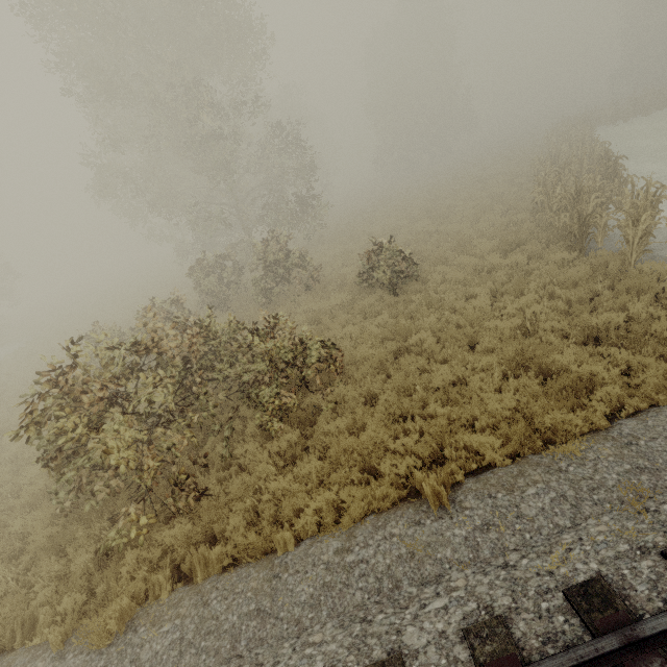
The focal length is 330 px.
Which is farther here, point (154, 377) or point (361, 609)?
point (154, 377)

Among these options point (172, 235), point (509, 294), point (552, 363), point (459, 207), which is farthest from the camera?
point (172, 235)

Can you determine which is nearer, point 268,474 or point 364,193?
point 268,474

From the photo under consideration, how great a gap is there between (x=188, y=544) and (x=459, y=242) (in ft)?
44.3

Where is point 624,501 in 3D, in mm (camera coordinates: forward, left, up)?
(3863, -3374, -1950)

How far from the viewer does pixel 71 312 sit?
1302 inches

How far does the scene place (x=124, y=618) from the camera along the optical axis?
4535 mm

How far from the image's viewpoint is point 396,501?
5141 millimetres

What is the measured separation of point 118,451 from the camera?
5.02 meters

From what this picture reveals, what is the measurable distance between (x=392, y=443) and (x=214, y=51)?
75.8 ft

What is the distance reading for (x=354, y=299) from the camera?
12.4 metres

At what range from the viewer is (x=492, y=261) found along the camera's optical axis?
1103 centimetres

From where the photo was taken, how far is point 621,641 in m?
2.69

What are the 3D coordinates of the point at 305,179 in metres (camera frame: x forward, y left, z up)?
(24.62, 2.04, 11.35)

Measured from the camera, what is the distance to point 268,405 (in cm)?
689

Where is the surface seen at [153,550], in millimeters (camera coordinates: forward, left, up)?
(5371, 2895, -3500)

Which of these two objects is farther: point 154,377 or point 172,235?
point 172,235

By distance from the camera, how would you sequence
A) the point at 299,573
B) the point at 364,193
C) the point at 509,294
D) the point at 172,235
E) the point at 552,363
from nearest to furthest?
the point at 299,573, the point at 552,363, the point at 509,294, the point at 172,235, the point at 364,193

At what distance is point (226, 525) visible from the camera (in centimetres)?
553
